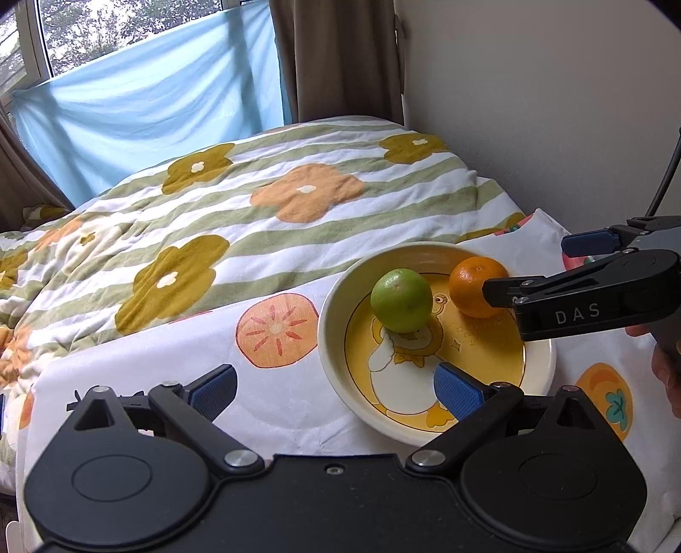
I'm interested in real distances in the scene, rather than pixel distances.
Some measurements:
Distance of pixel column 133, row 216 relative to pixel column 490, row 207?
1.022 meters
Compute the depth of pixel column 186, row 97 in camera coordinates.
1.100 meters
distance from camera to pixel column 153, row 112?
1.081 meters
